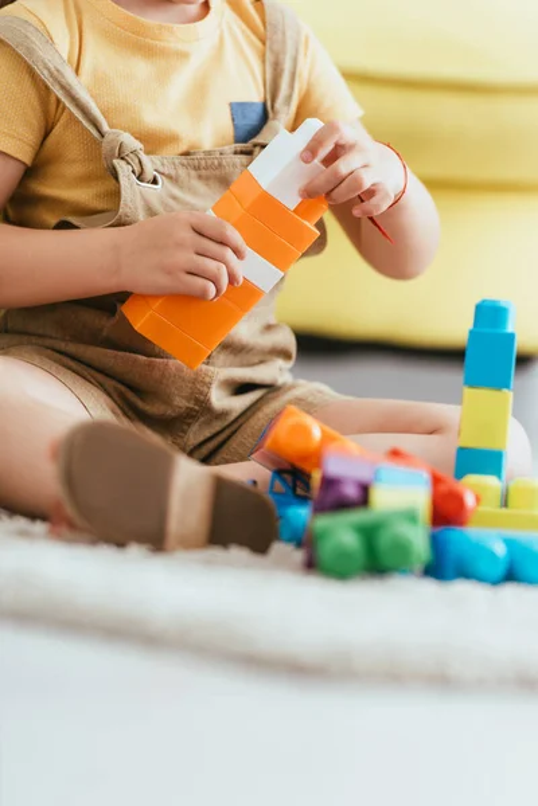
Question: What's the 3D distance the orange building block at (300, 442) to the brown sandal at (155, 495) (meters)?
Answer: 0.122

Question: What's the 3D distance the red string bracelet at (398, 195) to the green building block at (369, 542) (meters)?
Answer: 0.412

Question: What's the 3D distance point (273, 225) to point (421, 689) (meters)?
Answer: 0.410

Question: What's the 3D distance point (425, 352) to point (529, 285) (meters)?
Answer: 0.119

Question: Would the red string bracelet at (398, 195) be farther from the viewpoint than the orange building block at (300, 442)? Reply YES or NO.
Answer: YES

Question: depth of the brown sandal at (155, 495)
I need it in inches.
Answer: 35.8

